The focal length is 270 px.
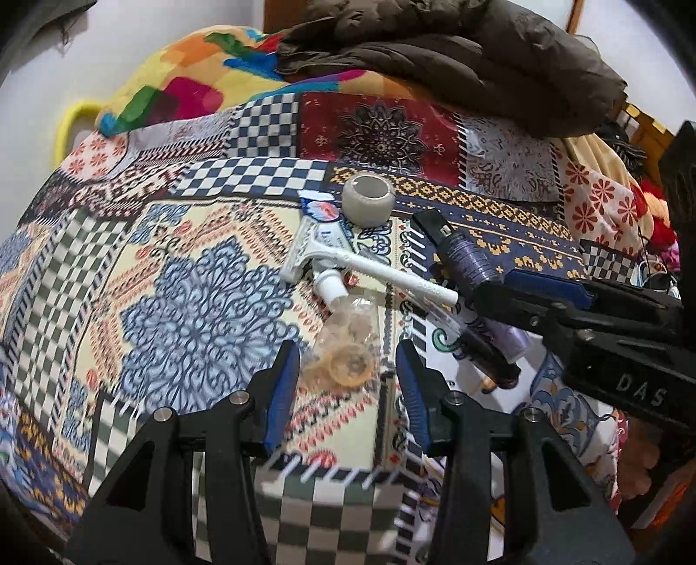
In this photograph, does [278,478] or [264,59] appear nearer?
[278,478]

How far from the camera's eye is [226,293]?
0.15 metres

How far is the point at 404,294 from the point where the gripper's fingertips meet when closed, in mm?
53

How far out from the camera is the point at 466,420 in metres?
0.06

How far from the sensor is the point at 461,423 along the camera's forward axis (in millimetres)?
64

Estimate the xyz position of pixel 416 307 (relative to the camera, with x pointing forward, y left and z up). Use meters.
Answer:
(0.158, -0.041, -0.017)

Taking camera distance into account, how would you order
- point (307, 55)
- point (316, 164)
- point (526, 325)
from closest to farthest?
point (526, 325), point (316, 164), point (307, 55)

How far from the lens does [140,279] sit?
0.493ft

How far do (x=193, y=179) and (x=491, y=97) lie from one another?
1.127 ft

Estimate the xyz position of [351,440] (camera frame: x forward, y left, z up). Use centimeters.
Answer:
(11.4, -0.1, -7.9)

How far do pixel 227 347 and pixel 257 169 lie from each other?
0.16 metres

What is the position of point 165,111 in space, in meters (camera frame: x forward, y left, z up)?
(0.309, 0.316, 0.291)

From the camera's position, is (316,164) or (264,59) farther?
(264,59)

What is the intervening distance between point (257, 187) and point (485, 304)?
189 mm

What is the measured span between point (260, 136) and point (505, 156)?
1.016 feet

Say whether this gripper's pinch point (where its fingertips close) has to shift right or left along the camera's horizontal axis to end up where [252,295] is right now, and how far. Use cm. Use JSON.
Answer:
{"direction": "left", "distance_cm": 5.7}

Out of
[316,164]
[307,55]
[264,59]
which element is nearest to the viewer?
[316,164]

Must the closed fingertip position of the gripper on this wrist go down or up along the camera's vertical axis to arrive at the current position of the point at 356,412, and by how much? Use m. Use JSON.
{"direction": "down", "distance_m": 0.032}

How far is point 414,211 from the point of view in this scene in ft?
0.67

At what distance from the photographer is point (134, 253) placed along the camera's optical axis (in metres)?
0.16

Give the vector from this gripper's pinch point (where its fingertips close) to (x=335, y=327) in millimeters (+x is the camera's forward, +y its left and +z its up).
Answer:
(1, 7, 11)

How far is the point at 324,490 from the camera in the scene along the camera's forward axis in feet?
0.32

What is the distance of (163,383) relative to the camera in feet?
0.38

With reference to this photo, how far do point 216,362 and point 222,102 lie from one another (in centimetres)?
41.1

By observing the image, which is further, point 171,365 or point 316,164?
point 316,164

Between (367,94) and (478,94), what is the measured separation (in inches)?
5.33

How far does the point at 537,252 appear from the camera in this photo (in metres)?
0.20
